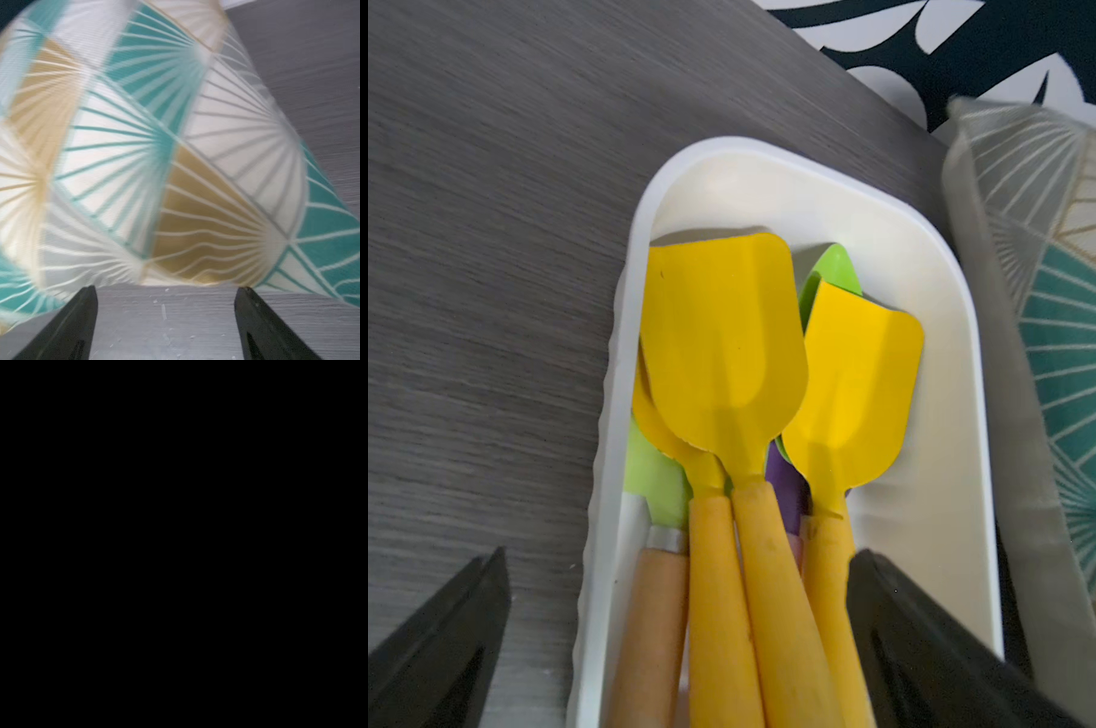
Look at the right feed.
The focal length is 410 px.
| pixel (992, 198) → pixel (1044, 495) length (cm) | 15.0 |
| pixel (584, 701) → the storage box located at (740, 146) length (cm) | 17.2 |
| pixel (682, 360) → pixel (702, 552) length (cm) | 6.3 |
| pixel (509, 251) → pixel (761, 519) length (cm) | 13.9 |
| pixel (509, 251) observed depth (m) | 0.157 |
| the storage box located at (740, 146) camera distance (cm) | 15.5 |
